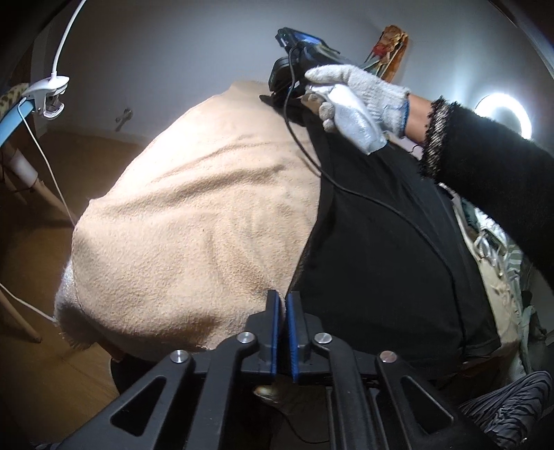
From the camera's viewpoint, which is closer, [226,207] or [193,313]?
[193,313]

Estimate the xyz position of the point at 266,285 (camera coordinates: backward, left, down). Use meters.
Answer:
(-0.126, 0.008, 0.029)

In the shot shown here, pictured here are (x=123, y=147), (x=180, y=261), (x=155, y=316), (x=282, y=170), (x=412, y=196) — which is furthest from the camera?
(x=123, y=147)

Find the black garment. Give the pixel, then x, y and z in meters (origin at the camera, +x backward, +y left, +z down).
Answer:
[374, 249], at (-0.178, -0.086, 0.012)

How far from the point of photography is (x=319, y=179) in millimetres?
217

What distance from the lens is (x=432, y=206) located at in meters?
0.304

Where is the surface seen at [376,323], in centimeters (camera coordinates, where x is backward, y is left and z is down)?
(-13.5, -7.2, 6.4)

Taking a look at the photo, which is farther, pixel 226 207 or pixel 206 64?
pixel 206 64

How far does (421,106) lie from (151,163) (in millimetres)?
265

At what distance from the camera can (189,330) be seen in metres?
0.097

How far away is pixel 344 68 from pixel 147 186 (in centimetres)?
23.2

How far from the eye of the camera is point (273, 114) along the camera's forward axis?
299 mm

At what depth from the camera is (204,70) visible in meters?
0.468

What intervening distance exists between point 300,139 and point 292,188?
0.119 meters

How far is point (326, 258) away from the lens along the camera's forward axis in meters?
0.154

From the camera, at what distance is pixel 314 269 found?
145mm

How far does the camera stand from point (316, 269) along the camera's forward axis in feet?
0.478

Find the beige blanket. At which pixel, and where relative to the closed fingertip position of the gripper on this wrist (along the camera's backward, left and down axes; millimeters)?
[180,207], offset (-8, 69, -55)

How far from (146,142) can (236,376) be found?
885 millimetres
